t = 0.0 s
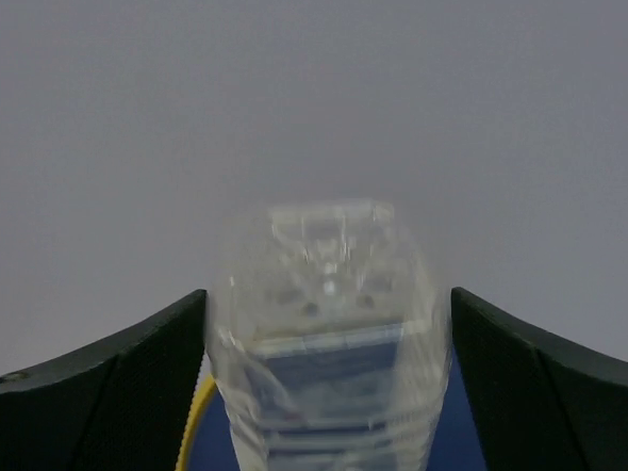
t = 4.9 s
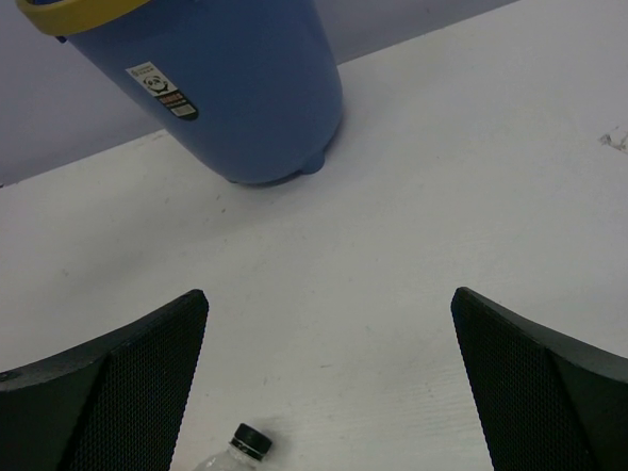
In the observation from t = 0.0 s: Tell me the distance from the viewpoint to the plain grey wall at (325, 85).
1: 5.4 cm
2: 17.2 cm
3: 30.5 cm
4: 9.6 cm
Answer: 3
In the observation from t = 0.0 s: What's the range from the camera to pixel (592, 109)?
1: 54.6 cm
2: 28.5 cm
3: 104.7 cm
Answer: 2
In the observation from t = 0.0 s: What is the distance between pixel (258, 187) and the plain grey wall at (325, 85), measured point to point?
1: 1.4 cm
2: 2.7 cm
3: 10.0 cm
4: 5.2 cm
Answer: 3
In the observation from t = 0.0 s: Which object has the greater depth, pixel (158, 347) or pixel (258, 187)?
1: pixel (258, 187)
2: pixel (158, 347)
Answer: 1
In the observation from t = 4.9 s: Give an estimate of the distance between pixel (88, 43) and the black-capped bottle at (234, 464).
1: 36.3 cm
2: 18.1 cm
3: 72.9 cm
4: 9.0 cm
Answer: 1
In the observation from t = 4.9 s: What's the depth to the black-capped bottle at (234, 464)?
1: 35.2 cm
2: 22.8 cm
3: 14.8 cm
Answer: 1
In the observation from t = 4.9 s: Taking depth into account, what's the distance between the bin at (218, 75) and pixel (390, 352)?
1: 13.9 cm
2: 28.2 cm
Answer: 2
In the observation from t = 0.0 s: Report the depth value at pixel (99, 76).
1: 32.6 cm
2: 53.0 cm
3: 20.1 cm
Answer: 1
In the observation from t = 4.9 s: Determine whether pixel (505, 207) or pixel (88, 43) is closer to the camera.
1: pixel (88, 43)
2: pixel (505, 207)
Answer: 1
